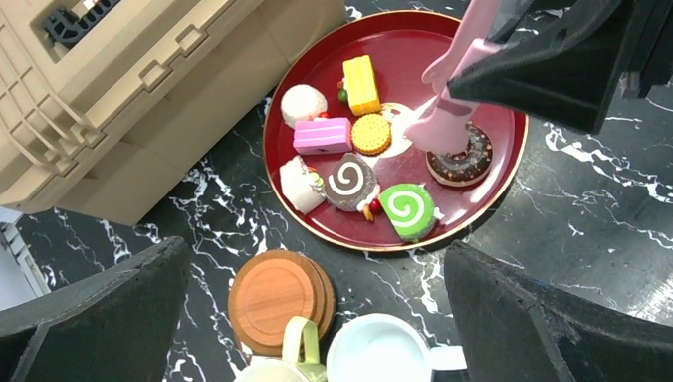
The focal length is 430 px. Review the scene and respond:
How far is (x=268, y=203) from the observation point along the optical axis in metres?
0.532

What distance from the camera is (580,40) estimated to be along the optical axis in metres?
0.176

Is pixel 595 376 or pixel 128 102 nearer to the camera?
pixel 595 376

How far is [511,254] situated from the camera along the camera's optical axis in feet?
1.441

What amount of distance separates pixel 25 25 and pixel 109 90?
0.125 metres

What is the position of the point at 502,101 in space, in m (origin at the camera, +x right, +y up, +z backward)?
(0.091, 0.049, -0.240)

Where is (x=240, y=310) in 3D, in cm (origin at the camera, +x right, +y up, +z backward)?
(-10.3, -12.7, -45.4)

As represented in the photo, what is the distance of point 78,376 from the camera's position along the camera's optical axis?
0.080m

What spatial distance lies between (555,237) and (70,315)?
445 millimetres

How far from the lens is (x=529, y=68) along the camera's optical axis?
0.211 m

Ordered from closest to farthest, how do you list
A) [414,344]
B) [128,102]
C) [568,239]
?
[414,344], [128,102], [568,239]

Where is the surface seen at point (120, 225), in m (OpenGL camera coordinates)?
(-0.298, -0.048, -0.581)

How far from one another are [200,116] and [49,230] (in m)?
0.316

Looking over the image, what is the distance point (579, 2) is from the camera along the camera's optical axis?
0.178 metres

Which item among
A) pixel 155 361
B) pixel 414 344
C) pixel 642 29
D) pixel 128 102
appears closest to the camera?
pixel 155 361

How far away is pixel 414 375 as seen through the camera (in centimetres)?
35.0

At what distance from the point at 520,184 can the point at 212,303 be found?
0.374 m

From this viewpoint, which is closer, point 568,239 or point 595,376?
point 595,376

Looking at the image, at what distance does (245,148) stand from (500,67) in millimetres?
403

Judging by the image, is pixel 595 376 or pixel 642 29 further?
pixel 642 29

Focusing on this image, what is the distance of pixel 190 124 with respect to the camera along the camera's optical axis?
511 mm

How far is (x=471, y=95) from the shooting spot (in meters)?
0.245

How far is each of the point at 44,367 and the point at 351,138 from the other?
0.456 meters
